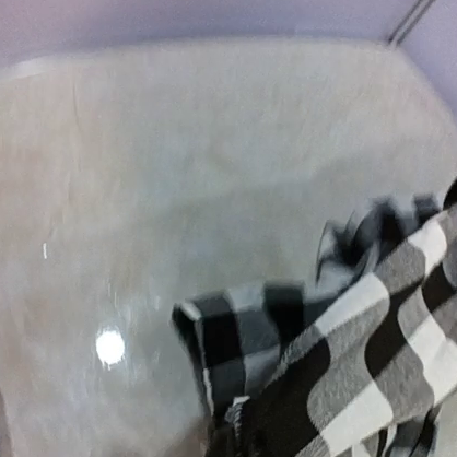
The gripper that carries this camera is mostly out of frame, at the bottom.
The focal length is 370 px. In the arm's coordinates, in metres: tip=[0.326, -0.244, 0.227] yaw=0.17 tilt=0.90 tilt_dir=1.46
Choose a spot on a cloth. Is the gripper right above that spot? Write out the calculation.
Cloth: at (327, 376)
Spot straight below the gripper: (152, 418)
Error right in the picture ≈ 0.041 m
Error up in the picture ≈ 0.021 m
Picture right, in the arm's axes = (cos(yaw), sin(yaw)) = (cos(0.17), sin(0.17)) = (0.986, 0.169)
Picture up, in the arm's axes = (-sin(yaw), cos(yaw)) = (-0.169, 0.986)
Move = error right × picture right + error up × picture up = 0.041 × (0.986, 0.169) + 0.021 × (-0.169, 0.986) = (0.037, 0.028) m
Goal = tip + move = (0.326, -0.244) + (0.037, 0.028) = (0.363, -0.216) m
Distance to move = √(0.037² + 0.028²) = 0.046 m
Lined up (within 0.02 m)? 0.046 ≥ 0.02, so no
